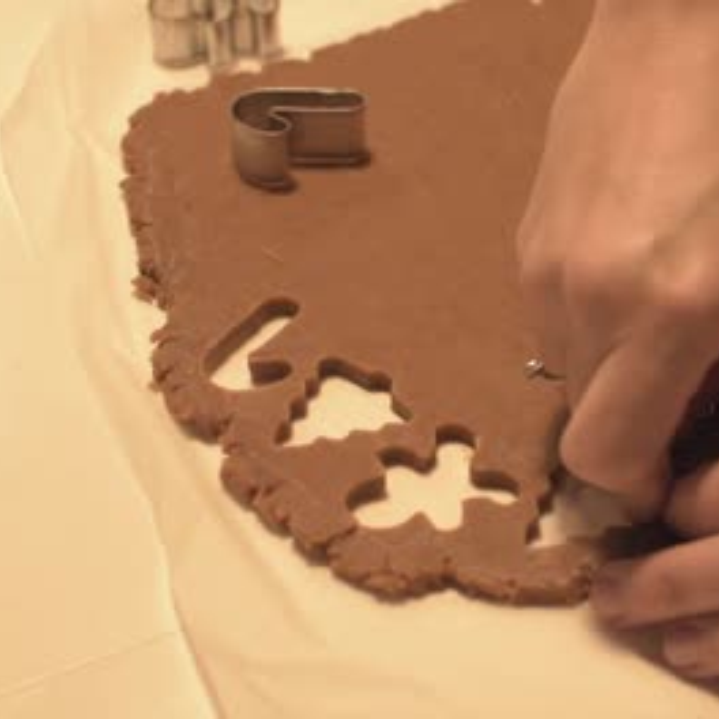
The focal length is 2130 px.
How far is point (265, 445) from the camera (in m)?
0.589
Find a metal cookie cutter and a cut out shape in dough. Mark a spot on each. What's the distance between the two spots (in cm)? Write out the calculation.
Metal cookie cutter: at (295, 132), depth ≈ 69.0 cm
Cut out shape in dough: at (431, 491), depth ≈ 59.0 cm
Gap across the image ≈ 12.1 cm
Depth gap = 69.0 − 59.0 = 10.0 cm
Distance = √(gap across the image² + depth gap²) = √(12.1² + 10.0²) = 15.7 cm
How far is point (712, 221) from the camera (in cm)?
52.4
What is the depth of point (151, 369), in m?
0.624
